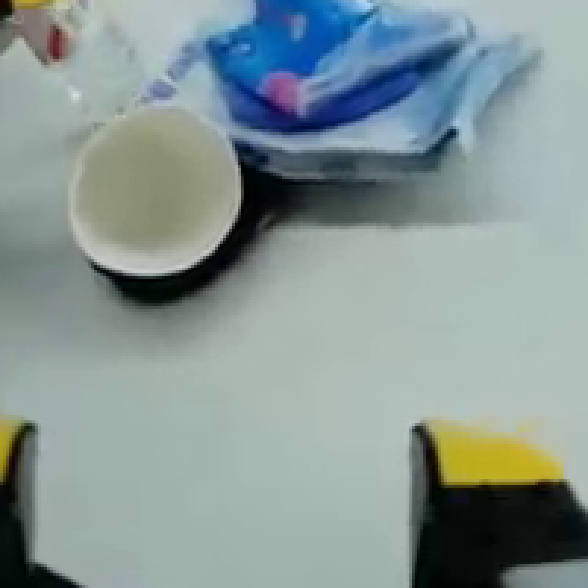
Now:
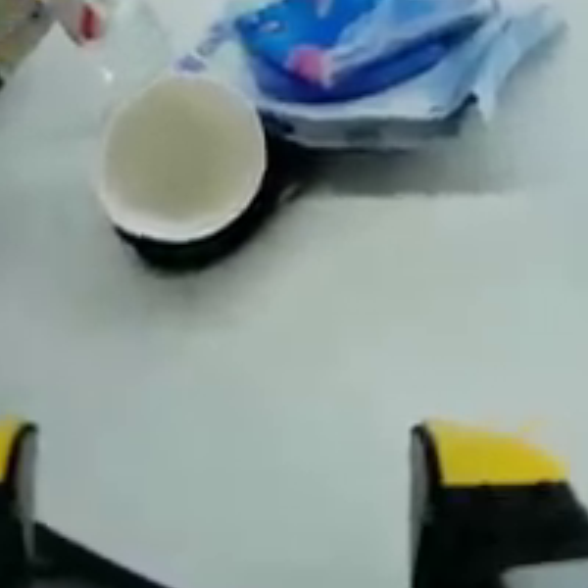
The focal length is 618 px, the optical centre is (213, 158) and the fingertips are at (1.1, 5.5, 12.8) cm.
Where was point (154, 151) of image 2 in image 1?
[127, 185]
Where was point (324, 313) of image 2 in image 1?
[305, 346]
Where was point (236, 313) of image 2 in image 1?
[216, 345]
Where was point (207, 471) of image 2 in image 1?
[194, 506]
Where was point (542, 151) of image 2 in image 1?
[521, 178]
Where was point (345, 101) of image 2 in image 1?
[321, 130]
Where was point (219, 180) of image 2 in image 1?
[194, 214]
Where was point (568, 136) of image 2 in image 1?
[547, 161]
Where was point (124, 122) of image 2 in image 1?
[96, 154]
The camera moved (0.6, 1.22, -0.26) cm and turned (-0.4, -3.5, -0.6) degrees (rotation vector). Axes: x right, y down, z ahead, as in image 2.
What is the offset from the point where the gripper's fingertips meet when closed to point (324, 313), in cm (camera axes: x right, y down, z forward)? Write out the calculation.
In image 1: (305, 346)
Lens distortion: too large to triangulate
Estimated depth ≈ 23.0 cm
Right of the camera ≈ 4.3 cm
Down from the camera ≈ 6.0 cm
From the fingertips = (right, down, depth) − fingertips = (4.3, 6.0, 23.0) − (1.1, 5.5, 12.8) = (3.2, 0.5, 10.2) cm
Between the fingers? no
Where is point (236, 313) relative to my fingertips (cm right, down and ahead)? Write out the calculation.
In image 1: (216, 345)
Lens distortion: too large to triangulate
Estimated depth ≈ 25.6 cm
Right of the camera ≈ 1.0 cm
Down from the camera ≈ 6.6 cm
From the fingertips = (right, down, depth) − fingertips = (1.0, 6.6, 25.6) − (1.1, 5.5, 12.8) = (-0.1, 1.1, 12.8) cm
Between the fingers? no
